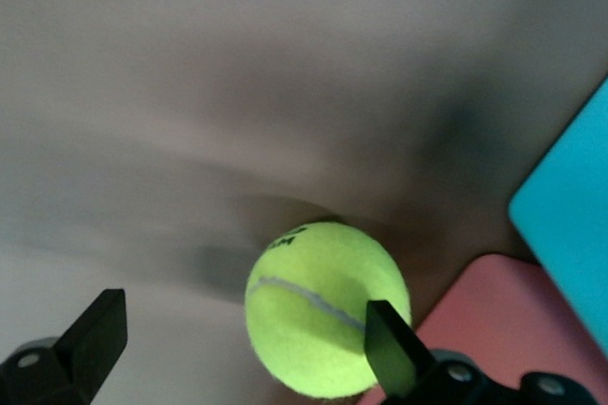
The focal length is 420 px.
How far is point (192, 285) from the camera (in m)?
0.20
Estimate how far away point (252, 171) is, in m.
0.17
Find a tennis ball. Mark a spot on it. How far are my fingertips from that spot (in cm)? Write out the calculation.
Where the fingertips would meet: at (250, 300), depth ≈ 16.4 cm
Tennis ball: at (312, 282), depth ≈ 15.2 cm
Forward = object depth − fingertip depth = 15.2 − 16.4 = -1.2 cm
Right of the fingertips ≈ 2.3 cm
Down from the fingertips ≈ -1.1 cm
Straight-line distance = √(forward² + right² + down²) = √((-1.2)² + 2.3² + (-1.1)²) = 2.8 cm
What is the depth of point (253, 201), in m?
0.18
